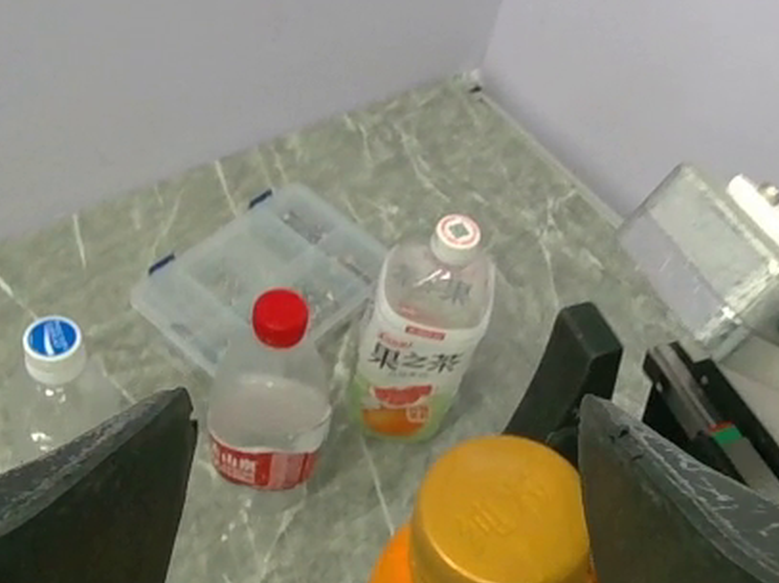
Q: To list the white-labelled bottle at <429, 310> ahead of the red cap at <282, 308> when naming things across the image from one edge to the other, which edge, left or right, do you begin at?
A. left
B. right
A: B.
Q: If someone pokes the left side of the red cap at <282, 308> from the camera's perspective, does it slide closer or farther with respect to the white-labelled bottle at <429, 310>?
A. closer
B. farther
A: A.
